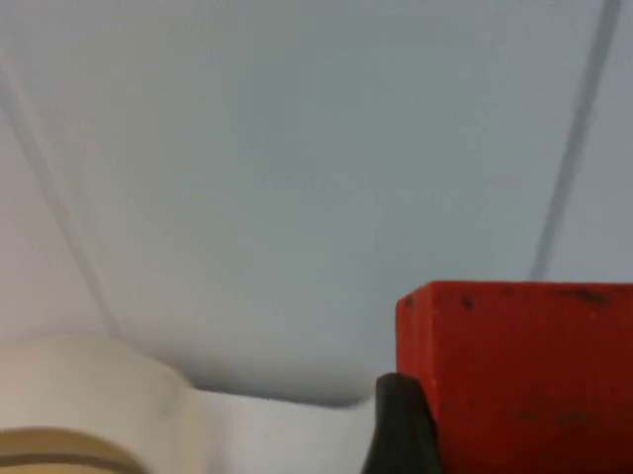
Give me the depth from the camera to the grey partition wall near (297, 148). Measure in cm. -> 42.4
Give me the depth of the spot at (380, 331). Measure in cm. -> 56.2
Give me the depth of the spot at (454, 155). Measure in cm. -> 40.4
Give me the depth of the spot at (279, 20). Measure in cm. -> 35.6
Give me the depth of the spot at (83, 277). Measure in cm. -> 57.2
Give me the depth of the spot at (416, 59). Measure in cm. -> 36.0
